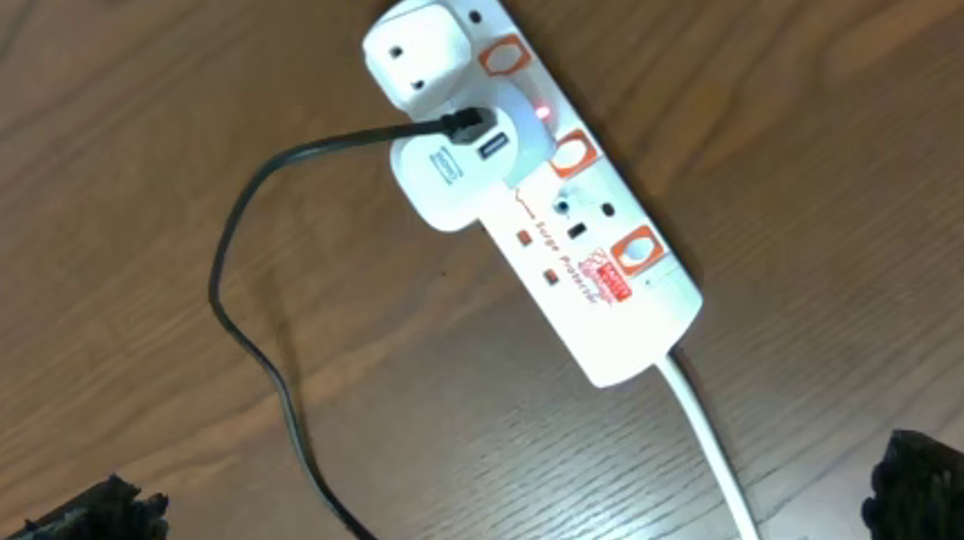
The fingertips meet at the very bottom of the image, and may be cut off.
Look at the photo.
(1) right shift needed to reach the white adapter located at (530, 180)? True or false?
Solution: true
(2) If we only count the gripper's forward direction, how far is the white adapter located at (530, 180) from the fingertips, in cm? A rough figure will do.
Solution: 25cm
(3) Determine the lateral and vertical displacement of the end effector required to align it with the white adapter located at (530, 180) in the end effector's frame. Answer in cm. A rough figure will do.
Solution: right: 2cm, then down: 4cm
